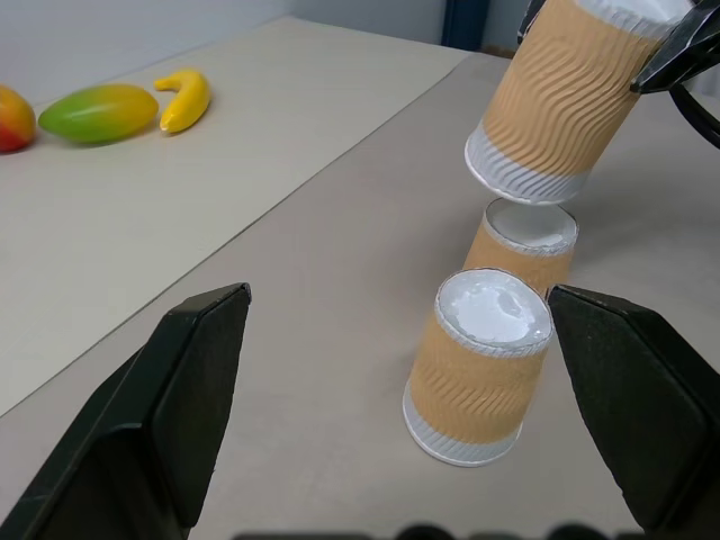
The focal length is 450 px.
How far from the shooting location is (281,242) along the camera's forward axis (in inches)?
14.09

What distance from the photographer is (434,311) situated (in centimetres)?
20.1

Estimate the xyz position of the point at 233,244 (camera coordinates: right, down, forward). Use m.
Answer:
(-0.101, -0.022, 0.355)

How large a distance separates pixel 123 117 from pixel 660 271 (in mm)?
527

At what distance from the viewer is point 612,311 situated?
0.263 ft

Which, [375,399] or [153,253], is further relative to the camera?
[153,253]

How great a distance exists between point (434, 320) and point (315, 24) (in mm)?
828

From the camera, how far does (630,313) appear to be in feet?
0.252

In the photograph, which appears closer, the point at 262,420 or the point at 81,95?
the point at 262,420

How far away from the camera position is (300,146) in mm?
477

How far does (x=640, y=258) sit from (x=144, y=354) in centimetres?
37.5

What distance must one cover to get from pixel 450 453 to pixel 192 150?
0.400 meters

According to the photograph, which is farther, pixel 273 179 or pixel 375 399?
pixel 273 179

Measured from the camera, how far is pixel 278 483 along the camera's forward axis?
0.720 ft

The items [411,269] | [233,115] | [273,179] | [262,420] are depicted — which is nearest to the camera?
[262,420]

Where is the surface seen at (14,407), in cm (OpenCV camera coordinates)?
(-19.9, 7.8, 25.1)

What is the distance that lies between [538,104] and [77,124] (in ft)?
1.491

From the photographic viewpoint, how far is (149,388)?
0.063 m

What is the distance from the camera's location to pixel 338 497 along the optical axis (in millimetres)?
215

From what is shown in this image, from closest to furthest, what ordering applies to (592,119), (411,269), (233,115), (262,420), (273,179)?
1. (592,119)
2. (262,420)
3. (411,269)
4. (273,179)
5. (233,115)

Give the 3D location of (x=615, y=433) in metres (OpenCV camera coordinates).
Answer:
(0.045, 0.029, 0.078)

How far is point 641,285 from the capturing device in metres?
0.322

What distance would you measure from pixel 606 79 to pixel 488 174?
66 millimetres
